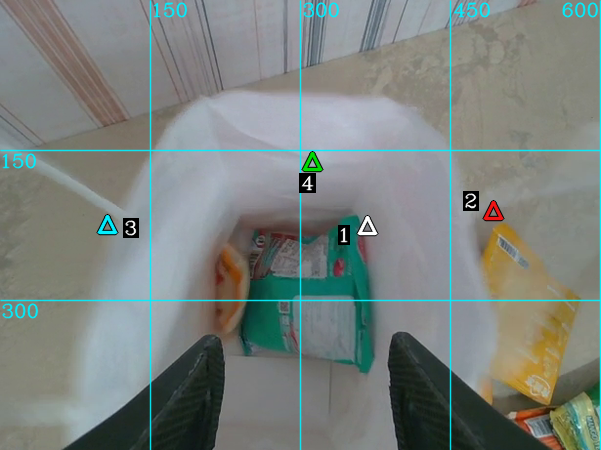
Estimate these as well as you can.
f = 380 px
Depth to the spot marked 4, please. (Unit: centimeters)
24.0 cm
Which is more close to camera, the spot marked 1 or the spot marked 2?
the spot marked 1
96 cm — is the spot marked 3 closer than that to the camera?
yes
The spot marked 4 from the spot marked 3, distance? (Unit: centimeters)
30.3 cm
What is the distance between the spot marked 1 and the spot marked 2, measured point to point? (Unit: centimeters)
24.2 cm
